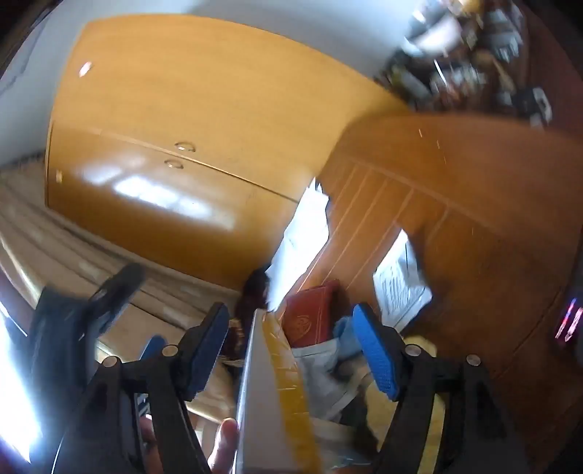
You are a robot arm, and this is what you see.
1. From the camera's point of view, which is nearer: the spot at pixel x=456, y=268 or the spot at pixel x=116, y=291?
The spot at pixel x=116, y=291
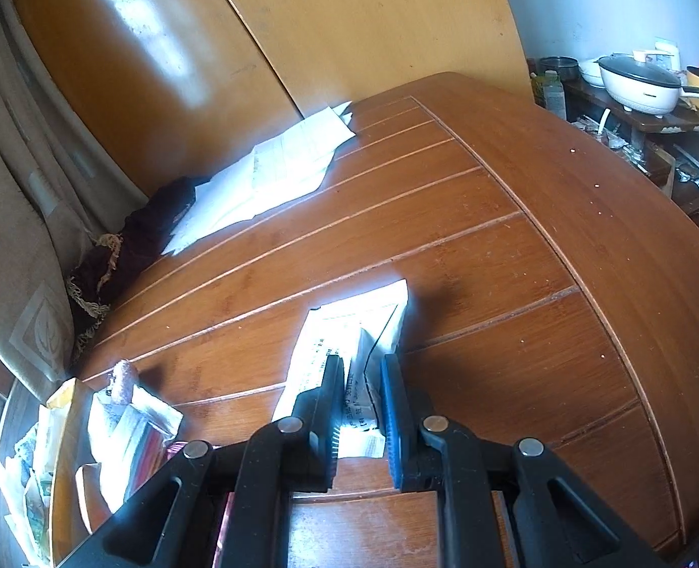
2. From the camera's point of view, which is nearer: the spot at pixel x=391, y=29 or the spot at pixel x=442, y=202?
The spot at pixel x=442, y=202
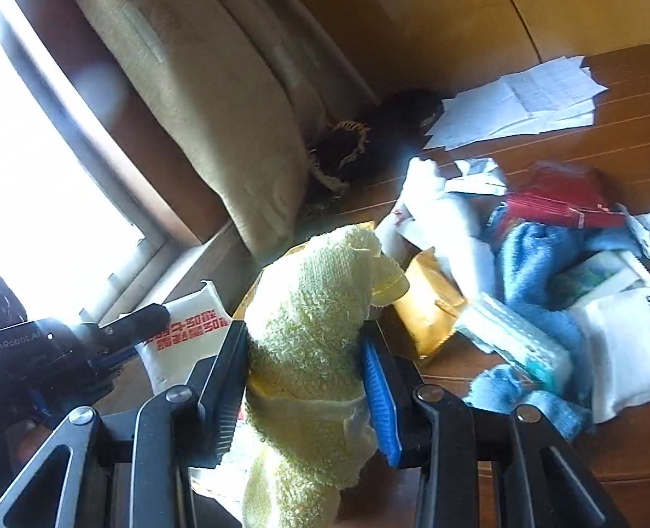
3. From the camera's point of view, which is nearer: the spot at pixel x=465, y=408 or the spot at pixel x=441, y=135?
The spot at pixel x=465, y=408
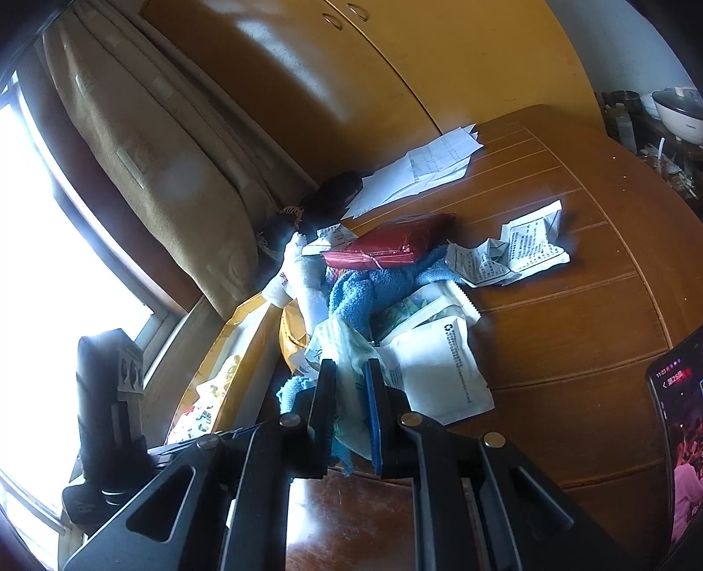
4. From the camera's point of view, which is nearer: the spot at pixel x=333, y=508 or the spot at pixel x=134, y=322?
The spot at pixel x=333, y=508
